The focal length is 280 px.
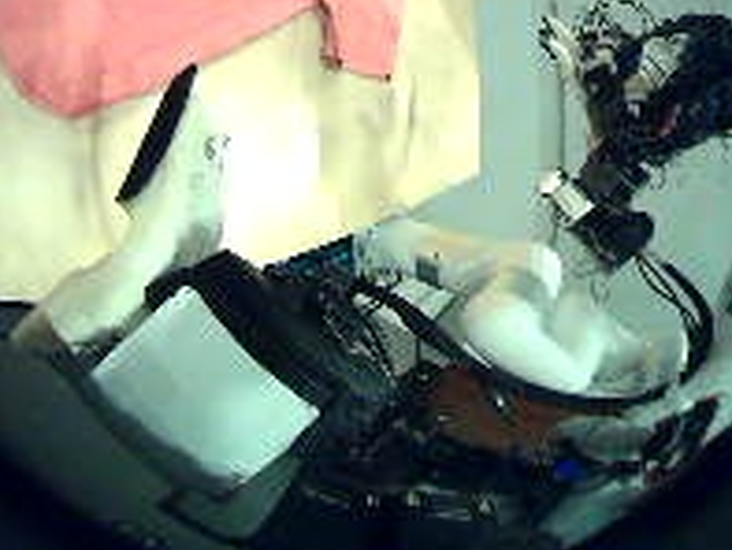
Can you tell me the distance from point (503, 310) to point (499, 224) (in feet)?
3.27

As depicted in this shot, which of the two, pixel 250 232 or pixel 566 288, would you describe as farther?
pixel 566 288

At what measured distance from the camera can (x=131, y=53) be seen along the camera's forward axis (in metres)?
0.15

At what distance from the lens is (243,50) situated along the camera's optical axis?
0.712 feet

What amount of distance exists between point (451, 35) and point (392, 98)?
262 mm

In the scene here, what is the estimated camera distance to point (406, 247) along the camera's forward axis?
1.591 ft

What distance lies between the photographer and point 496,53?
79.5cm

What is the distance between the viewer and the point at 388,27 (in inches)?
12.38

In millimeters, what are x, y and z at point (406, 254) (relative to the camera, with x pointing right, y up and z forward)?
(65, 31, 486)

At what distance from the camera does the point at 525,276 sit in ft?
1.18

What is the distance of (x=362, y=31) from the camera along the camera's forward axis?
29.5cm

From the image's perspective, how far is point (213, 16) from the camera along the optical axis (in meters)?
0.17

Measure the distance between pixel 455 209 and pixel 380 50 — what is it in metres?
1.07

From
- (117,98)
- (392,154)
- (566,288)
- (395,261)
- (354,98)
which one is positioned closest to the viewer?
(117,98)

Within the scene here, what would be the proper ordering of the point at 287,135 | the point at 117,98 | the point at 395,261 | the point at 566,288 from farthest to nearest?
the point at 566,288 → the point at 395,261 → the point at 287,135 → the point at 117,98

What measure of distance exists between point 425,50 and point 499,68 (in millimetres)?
677

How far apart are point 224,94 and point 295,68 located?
9.7 centimetres

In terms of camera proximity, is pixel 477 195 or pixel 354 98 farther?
pixel 477 195

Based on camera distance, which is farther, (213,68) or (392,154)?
(392,154)

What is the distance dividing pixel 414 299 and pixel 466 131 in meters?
0.92

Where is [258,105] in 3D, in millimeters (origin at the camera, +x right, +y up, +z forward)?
(-124, 173, 264)

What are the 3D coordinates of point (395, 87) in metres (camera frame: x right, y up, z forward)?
(0.054, 0.293, 0.391)

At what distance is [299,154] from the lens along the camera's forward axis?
0.33 meters
